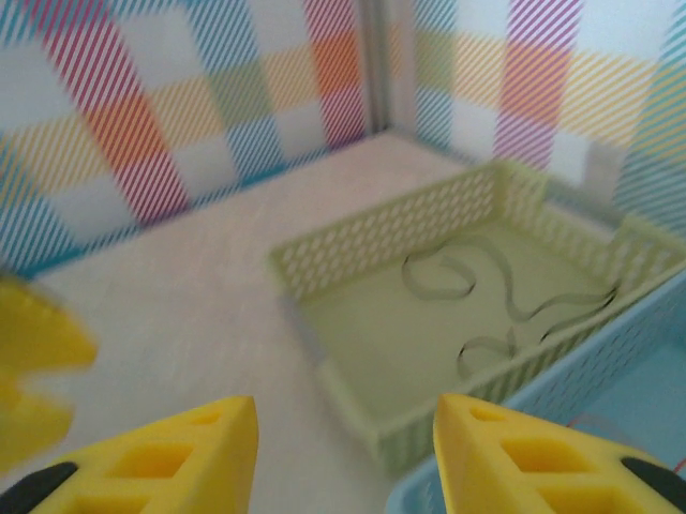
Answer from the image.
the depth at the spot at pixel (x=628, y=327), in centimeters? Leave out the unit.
28.0
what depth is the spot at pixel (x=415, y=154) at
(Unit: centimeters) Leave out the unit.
66.1
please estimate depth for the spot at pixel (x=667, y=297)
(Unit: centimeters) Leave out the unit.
29.1
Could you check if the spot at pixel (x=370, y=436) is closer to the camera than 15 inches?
Yep
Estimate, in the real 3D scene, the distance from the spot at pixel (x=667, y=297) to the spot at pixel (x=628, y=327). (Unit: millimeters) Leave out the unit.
42
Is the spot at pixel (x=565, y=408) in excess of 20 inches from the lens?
Nope
